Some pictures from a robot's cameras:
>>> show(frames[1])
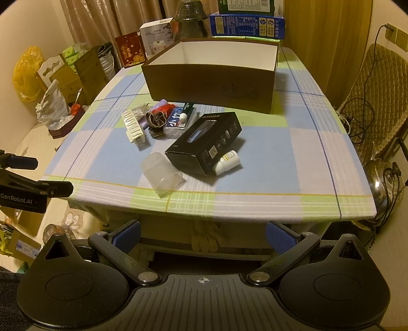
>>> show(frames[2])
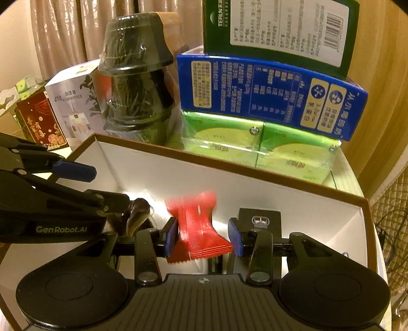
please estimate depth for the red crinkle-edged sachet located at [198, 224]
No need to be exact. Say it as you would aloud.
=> Thirteen centimetres
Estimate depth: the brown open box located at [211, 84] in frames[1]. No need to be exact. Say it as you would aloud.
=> Forty-one centimetres
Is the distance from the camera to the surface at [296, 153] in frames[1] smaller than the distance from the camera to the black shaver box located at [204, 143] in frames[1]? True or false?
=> False
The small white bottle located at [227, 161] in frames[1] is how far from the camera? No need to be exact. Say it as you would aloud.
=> Thirty-two centimetres
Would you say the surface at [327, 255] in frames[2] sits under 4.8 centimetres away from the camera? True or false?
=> False
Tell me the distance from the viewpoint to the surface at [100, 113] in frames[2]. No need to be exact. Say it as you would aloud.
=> Thirty-one centimetres
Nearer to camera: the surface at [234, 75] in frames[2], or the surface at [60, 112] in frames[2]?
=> The surface at [234, 75] in frames[2]
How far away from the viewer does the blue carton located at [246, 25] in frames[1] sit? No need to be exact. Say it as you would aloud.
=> Fifty-two centimetres
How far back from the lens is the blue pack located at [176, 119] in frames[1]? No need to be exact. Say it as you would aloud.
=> Forty centimetres
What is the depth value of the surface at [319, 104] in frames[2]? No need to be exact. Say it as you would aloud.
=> Twenty-one centimetres
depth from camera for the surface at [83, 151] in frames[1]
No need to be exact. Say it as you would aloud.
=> Forty-three centimetres
